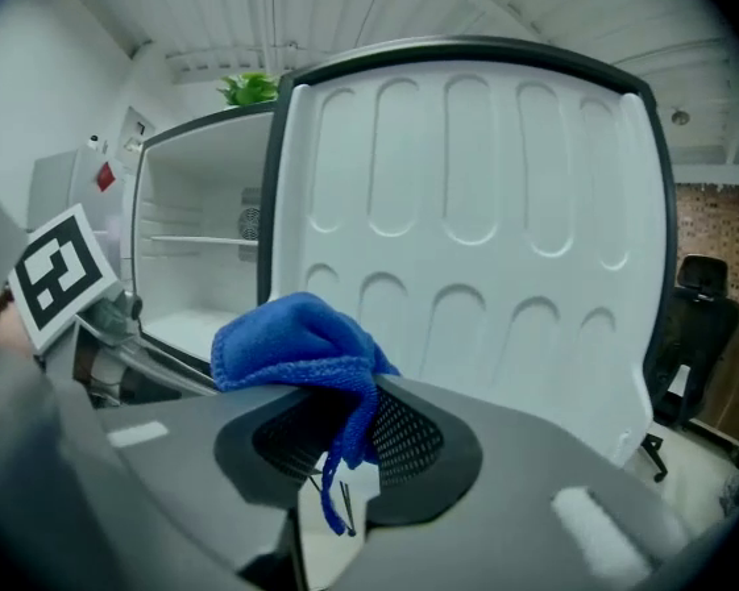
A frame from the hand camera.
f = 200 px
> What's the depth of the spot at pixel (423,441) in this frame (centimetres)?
About 6.8 cm
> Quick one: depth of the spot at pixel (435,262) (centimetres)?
About 14.8 cm
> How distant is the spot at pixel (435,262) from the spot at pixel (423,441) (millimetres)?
About 118 mm
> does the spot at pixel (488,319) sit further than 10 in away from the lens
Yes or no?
No
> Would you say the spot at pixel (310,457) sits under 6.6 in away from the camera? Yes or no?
Yes
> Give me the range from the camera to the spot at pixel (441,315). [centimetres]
About 15.4 cm
